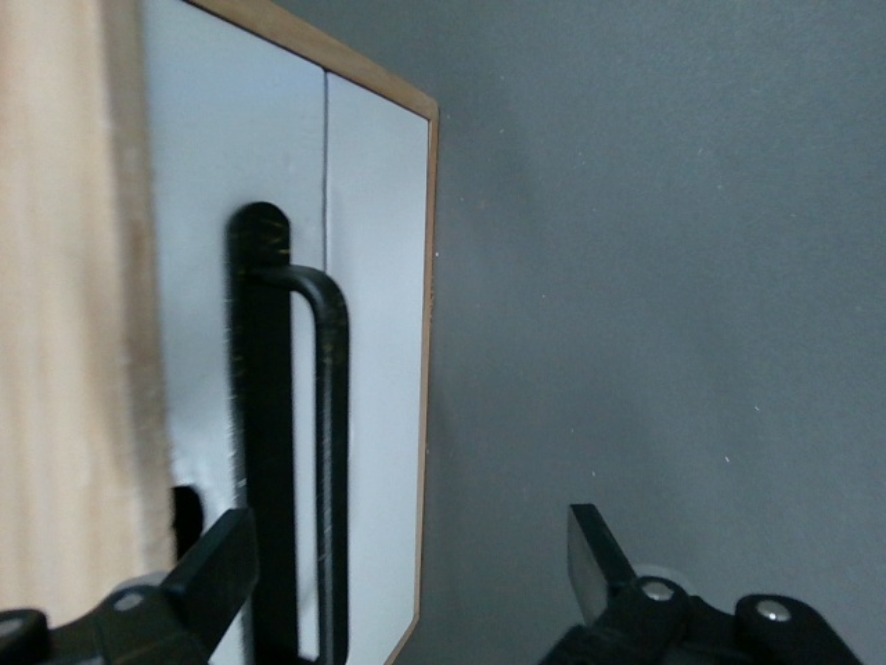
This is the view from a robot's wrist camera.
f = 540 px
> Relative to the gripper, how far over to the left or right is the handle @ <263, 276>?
5.1 centimetres left.
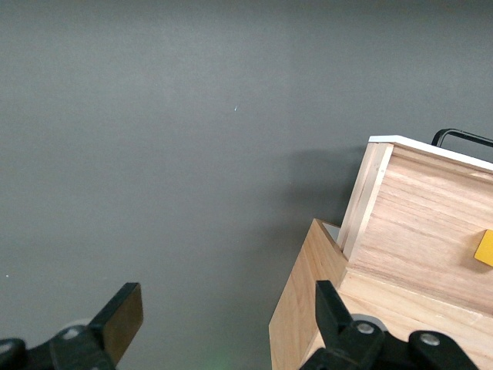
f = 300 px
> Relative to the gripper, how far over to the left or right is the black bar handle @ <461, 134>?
29.9 centimetres right.
